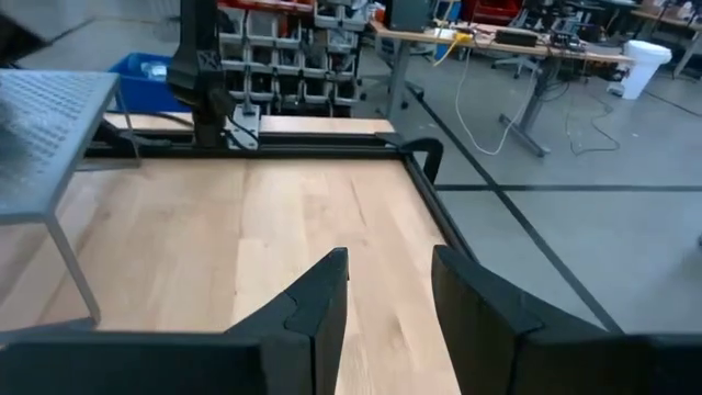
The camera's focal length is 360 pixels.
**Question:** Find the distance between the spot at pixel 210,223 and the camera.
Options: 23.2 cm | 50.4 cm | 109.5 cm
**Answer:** 50.4 cm

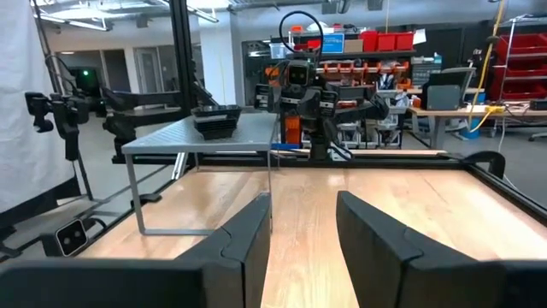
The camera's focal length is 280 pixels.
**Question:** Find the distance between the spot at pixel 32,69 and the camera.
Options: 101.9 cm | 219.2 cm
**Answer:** 219.2 cm

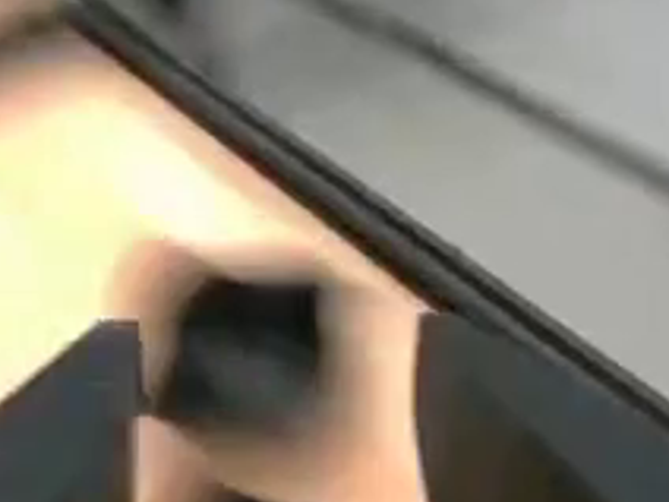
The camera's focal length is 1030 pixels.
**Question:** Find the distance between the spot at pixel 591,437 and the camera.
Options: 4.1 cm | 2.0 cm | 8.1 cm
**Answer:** 8.1 cm

